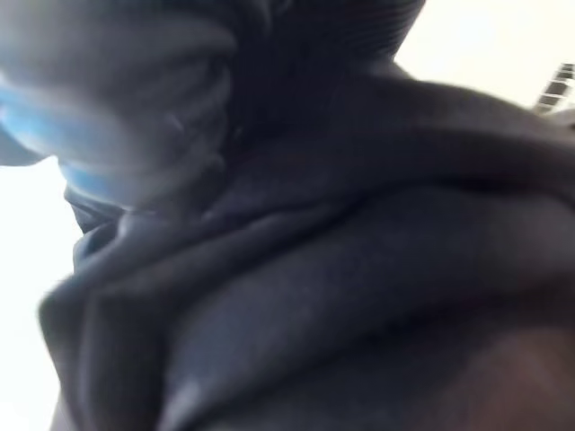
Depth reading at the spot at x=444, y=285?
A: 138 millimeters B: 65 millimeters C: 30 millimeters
B
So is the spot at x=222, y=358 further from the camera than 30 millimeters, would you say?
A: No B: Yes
B
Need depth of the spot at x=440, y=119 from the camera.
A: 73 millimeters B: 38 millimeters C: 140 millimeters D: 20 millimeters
A
